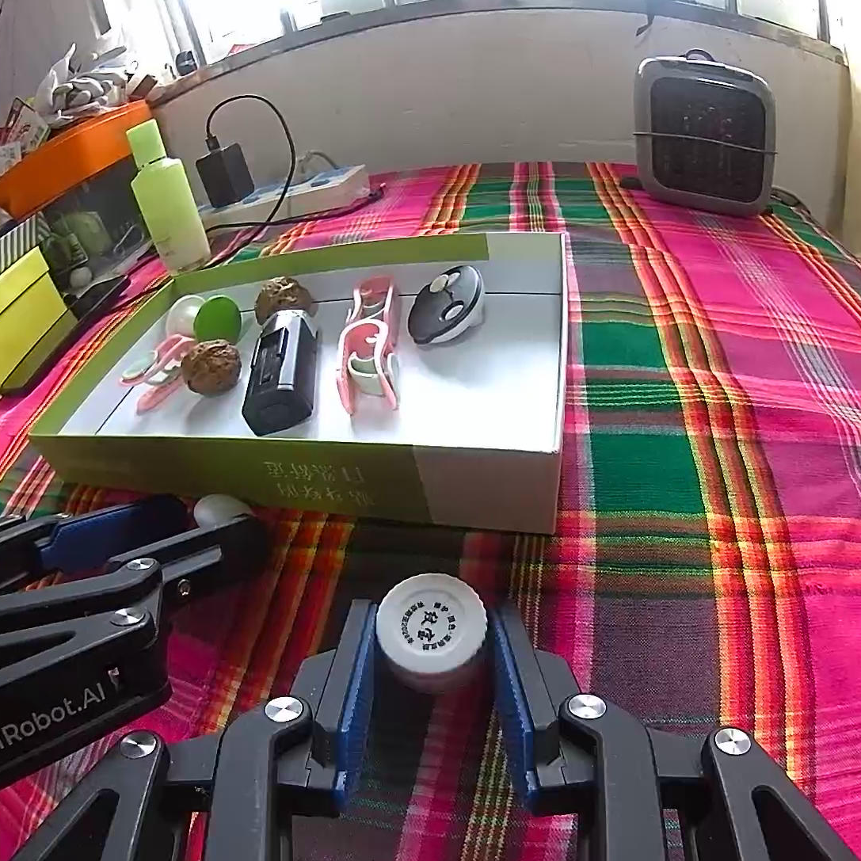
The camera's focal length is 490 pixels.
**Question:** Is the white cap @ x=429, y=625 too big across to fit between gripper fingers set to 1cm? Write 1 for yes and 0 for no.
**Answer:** 1

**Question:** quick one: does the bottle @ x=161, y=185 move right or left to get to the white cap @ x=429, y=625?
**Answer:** Right

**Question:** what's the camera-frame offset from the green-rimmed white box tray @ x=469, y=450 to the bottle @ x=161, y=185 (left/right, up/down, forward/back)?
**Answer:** 24.0cm left, 25.5cm up, 19.0cm forward

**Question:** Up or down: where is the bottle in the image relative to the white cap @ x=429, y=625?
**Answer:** Up

